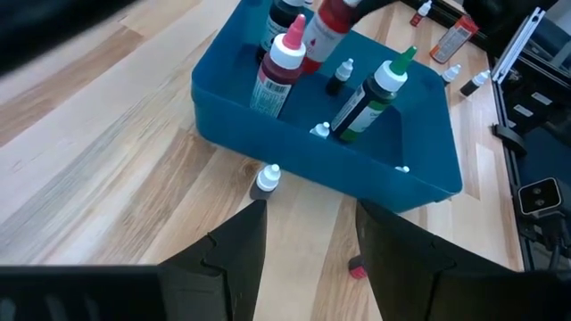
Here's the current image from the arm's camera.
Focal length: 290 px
Starting at the green-tipped bottle at pixel [370, 99] in the picture, which horizontal direction leads toward the pink-tipped red bottle at pixel [278, 66], right or left?
a: right
b: left
b

If I put my fingers on the right side of the green-tipped bottle at pixel [370, 99], from the camera's view, are they between the green-tipped bottle at pixel [370, 99] and the pink-tipped red bottle at pixel [278, 66]?
a: no
b: yes
a

